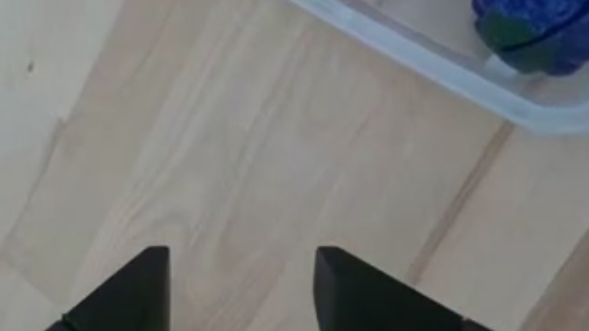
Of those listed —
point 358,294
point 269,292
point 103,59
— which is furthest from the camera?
point 103,59

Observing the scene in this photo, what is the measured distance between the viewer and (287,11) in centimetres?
27.1

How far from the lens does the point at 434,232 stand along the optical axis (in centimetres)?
25.6

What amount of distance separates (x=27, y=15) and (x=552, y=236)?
0.281 meters

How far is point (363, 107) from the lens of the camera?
0.263 m

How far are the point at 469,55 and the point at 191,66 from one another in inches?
4.93

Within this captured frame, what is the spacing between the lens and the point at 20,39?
0.999 feet

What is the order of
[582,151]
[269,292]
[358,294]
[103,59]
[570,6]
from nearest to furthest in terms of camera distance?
1. [358,294]
2. [570,6]
3. [582,151]
4. [269,292]
5. [103,59]

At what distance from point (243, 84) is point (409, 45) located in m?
0.088

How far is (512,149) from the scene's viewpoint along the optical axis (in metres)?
0.250

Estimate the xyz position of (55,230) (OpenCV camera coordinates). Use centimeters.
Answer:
(-13.2, 3.6, 29.9)

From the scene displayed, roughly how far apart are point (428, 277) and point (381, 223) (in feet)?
0.097

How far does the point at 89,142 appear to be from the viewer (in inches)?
11.58

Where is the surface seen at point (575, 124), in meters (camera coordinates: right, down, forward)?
(0.087, -0.013, 0.198)

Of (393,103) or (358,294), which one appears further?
(393,103)

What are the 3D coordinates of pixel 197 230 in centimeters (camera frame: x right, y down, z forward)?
(-4.9, 3.2, 28.0)

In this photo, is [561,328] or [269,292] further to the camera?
[269,292]

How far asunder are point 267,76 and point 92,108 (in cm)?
9.7

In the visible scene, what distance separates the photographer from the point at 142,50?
0.943ft

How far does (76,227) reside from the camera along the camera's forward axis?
296 mm

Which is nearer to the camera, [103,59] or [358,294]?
[358,294]

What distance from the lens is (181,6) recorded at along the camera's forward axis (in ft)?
0.928
